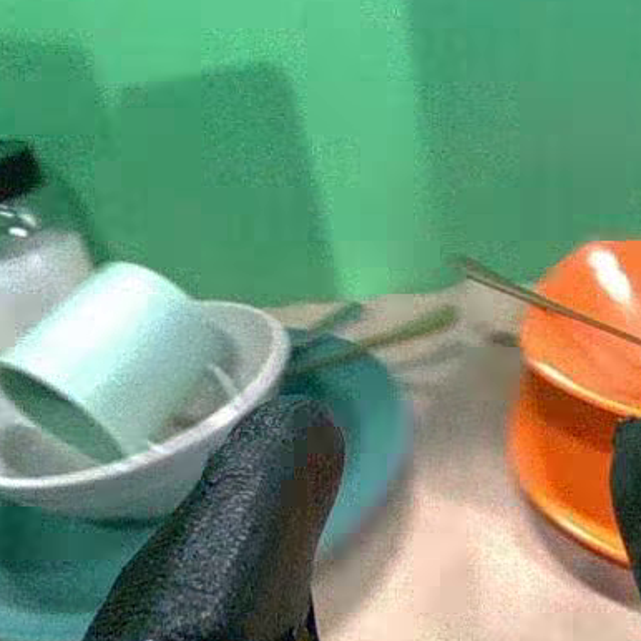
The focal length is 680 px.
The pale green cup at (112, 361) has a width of 9.0cm.
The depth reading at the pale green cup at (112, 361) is 31.0cm.
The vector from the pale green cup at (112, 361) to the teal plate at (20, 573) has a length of 10.0cm.
